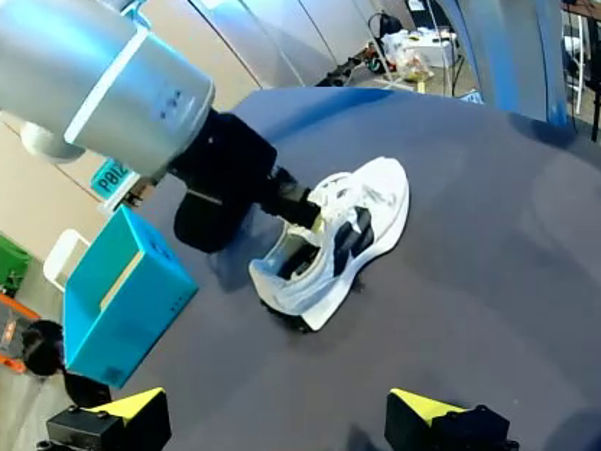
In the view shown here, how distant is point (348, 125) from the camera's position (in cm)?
66.7

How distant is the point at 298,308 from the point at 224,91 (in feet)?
7.25

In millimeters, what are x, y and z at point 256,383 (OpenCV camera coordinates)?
(-61, 221, 385)

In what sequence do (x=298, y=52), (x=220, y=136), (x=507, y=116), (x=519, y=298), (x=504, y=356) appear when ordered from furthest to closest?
(x=298, y=52)
(x=507, y=116)
(x=519, y=298)
(x=504, y=356)
(x=220, y=136)

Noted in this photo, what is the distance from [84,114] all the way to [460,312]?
403 mm

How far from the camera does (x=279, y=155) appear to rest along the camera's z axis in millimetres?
727

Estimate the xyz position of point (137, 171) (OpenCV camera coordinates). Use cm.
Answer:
(-12.0, -4.5, 20.5)

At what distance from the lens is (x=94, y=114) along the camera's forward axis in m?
0.15

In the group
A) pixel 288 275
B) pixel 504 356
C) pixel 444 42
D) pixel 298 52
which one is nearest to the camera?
pixel 504 356

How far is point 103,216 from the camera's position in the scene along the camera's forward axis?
88.68 inches

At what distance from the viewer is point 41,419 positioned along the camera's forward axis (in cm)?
197.2

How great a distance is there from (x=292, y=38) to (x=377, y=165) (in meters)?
2.37

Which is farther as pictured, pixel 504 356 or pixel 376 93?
pixel 376 93

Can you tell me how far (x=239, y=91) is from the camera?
222.2 cm

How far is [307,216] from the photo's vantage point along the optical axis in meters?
0.32

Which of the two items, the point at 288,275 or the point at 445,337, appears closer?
the point at 445,337

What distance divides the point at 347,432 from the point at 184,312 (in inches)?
15.53

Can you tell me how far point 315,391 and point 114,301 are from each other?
37.9 cm

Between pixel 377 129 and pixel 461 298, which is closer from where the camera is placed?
pixel 461 298

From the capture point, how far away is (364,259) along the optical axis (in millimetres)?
408

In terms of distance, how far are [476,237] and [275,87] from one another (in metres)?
2.35

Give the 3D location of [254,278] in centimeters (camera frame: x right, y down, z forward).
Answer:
(-5.5, 6.3, 36.0)

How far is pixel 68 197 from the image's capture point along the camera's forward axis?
200.1cm
